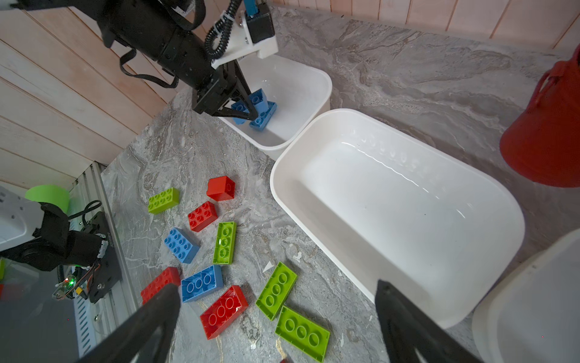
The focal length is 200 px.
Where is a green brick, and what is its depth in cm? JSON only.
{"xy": [270, 300], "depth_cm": 28.2}
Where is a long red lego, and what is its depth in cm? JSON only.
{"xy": [230, 305], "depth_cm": 29.3}
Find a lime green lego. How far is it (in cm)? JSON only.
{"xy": [304, 334], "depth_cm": 25.2}
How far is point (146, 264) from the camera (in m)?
0.401
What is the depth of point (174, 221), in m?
0.422
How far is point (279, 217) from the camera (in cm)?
33.8
